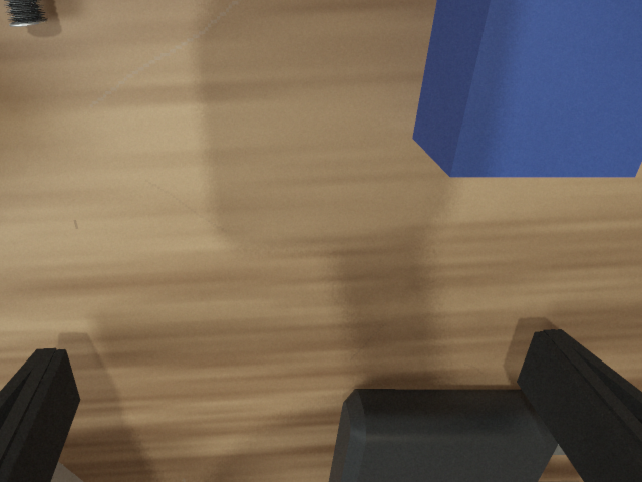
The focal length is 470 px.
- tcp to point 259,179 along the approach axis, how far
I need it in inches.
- 0.3 inches.
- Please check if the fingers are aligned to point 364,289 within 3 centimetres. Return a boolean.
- True
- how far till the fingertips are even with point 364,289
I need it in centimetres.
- 0.7 centimetres.
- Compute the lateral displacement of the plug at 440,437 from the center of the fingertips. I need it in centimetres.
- Right 2.8 centimetres.
